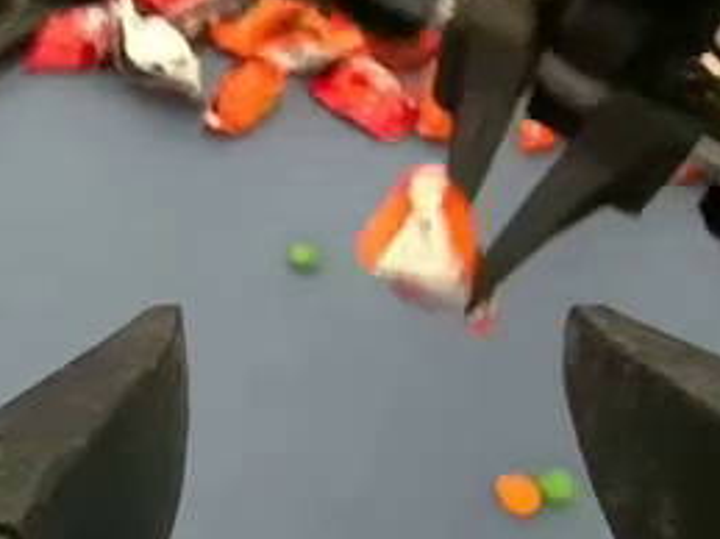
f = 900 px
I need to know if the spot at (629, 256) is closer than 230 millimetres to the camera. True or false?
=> False
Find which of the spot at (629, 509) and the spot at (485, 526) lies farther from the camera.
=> spot at (485, 526)
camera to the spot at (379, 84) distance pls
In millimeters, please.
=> 565
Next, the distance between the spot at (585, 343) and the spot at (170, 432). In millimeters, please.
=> 46
